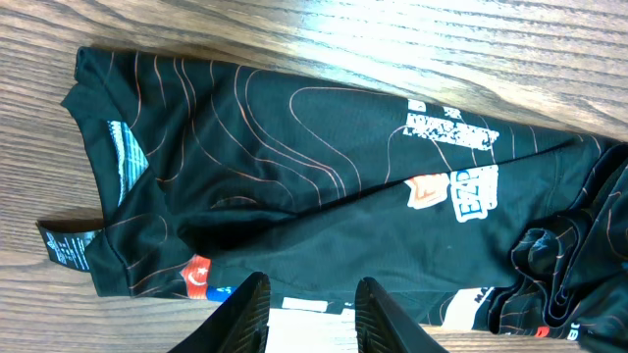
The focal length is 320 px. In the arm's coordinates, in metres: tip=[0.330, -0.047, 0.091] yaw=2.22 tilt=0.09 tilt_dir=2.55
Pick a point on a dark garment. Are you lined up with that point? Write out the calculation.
Dark garment: at (258, 163)
Where the gripper would land: (300, 173)
Error right in the image ≈ -0.022 m
Error up in the image ≈ 0.008 m
Image right, in the arm's axes = (cos(yaw), sin(yaw)) = (cos(2.22), sin(2.22)) = (-0.605, 0.797)
Image up, in the arm's axes = (-sin(yaw), cos(yaw)) = (-0.797, -0.605)
Move = error right × image right + error up × image up = -0.022 × (-0.605, 0.797) + 0.008 × (-0.797, -0.605) = (0.007, -0.022) m
New position = tip + move = (0.330, -0.047) + (0.007, -0.022) = (0.337, -0.069) m
Length of the move = √(0.007² + (-0.022)²) = 0.023 m
Lined up (within 0.02 m)? 0.023 ≥ 0.02, so no
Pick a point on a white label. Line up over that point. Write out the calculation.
White label: at (474, 181)
Where the gripper would land: (300, 173)
Error right in the image ≈ 0.099 m
Error up in the image ≈ -0.006 m
Image right, in the arm's axes = (cos(yaw), sin(yaw)) = (cos(2.22), sin(2.22)) = (-0.605, 0.797)
Image up, in the arm's axes = (-sin(yaw), cos(yaw)) = (-0.797, -0.605)
Move = error right × image right + error up × image up = 0.099 × (-0.605, 0.797) + (-0.006) × (-0.797, -0.605) = (-0.055, 0.083) m
New position = tip + move = (0.330, -0.047) + (-0.055, 0.083) = (0.275, 0.036) m
Length of the move = √((-0.055)² + 0.083²) = 0.100 m
Lined up before moving (within 0.02 m)? 0.100 ≥ 0.02, so no
